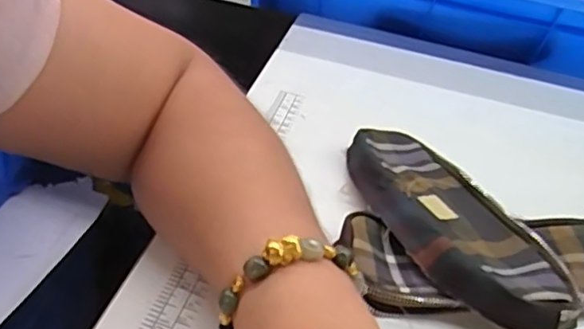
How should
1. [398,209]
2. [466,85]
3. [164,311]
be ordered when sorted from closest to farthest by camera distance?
[164,311]
[398,209]
[466,85]

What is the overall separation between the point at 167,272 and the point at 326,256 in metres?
0.107

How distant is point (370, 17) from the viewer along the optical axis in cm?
61.5

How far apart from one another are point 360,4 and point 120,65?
35.2 cm

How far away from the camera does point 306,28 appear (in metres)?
0.592

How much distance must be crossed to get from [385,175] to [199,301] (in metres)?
0.152

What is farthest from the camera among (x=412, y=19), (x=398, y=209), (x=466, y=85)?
(x=412, y=19)

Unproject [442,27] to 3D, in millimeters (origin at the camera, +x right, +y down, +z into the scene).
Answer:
(154, -140, 606)

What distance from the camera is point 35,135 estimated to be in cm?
30.7

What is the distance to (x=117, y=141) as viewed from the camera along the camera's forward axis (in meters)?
0.319

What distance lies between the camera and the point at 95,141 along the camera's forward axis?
31.5 centimetres

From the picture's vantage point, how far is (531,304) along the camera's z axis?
0.298 metres

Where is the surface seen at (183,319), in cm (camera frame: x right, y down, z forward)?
(-5.6, 7.9, 29.7)

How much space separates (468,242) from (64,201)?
26.04 inches

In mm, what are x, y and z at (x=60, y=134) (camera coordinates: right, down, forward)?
(-125, -16, 309)

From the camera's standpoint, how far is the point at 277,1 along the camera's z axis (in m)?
0.639

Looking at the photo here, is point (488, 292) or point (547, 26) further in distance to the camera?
point (547, 26)

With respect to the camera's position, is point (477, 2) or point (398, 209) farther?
point (477, 2)

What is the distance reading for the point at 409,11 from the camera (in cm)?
60.0

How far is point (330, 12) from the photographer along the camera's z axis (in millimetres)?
626

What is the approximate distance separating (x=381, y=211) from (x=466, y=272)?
2.60 inches

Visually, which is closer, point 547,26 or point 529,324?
point 529,324

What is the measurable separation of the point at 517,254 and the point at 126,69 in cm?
24.7
